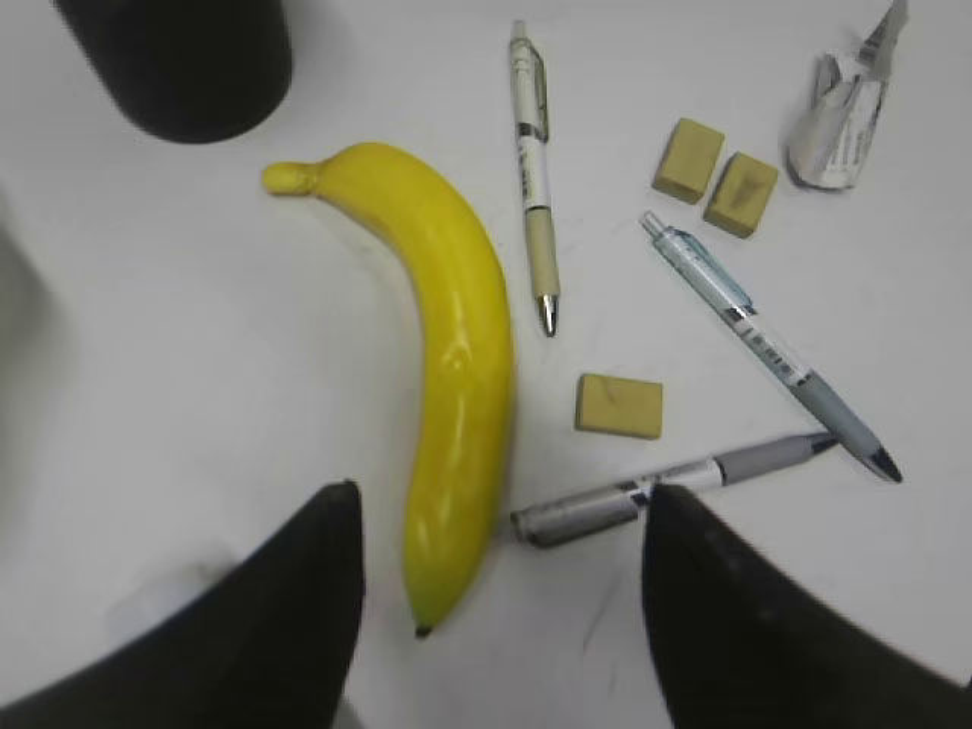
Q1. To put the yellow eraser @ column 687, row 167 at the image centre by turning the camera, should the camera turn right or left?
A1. right

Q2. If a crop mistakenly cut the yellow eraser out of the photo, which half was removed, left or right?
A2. right

